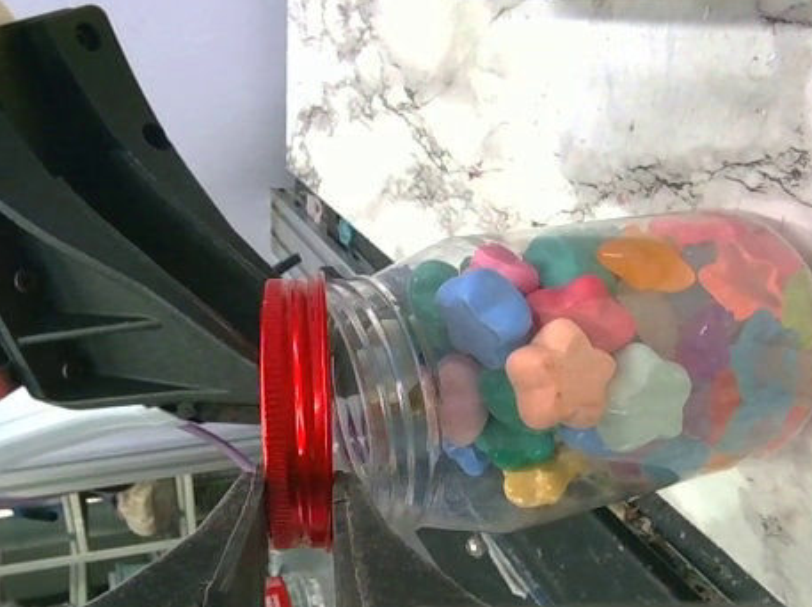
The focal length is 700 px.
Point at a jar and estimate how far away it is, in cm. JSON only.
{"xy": [510, 382], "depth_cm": 14.2}
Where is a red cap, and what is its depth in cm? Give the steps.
Location: (297, 402)
Opposite edges: (293, 280), (300, 544)
Apparent span = √((300 - 293)² + (544 - 280)²) = 264 px
Real span ≈ 5.4 cm
Depth = focal length × real span / apparent span = 700 × 5.4 / 264 = 14.3 cm
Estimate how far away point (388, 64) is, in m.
0.417
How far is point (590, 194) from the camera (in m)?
0.258
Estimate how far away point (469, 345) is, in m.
0.143
